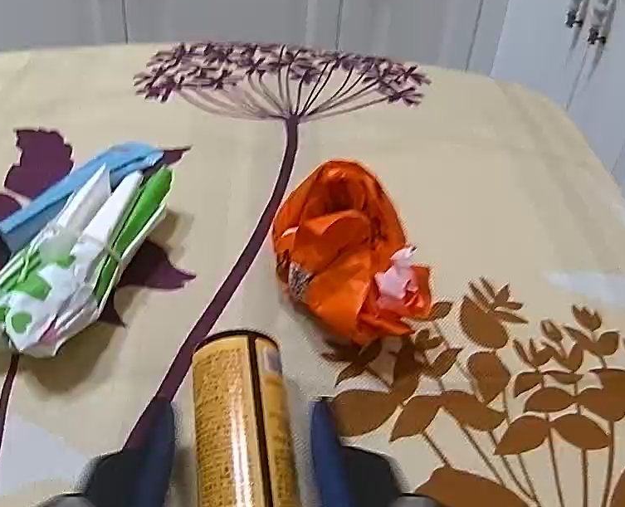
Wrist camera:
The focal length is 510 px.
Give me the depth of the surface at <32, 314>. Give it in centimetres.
12.4cm
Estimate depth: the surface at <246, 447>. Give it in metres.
0.109m
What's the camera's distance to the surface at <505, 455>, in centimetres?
13.4cm
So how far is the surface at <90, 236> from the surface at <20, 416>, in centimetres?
5.9cm
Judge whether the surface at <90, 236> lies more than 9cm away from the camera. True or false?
true
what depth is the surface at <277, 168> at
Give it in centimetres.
22.0cm
